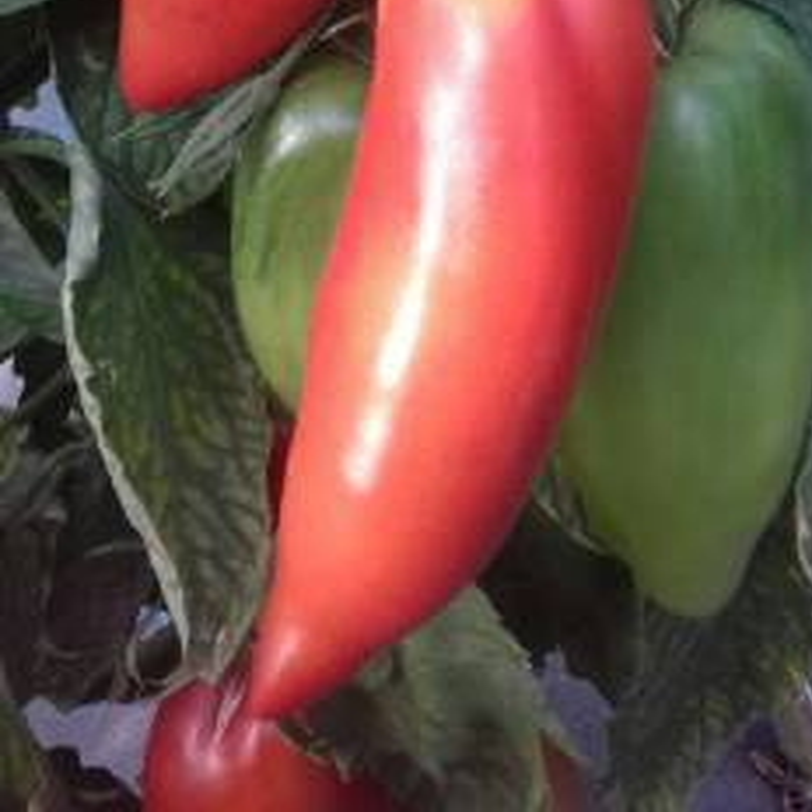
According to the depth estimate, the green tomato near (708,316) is 50.6 centimeters from the camera.
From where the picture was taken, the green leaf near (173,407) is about 55.7 centimeters away.
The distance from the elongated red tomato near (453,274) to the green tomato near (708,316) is 7.7 centimeters.
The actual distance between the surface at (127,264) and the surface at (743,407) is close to 12.0 centimeters.
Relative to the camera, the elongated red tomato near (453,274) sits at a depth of 44.3 centimeters.
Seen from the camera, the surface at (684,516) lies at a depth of 52.0 centimeters.
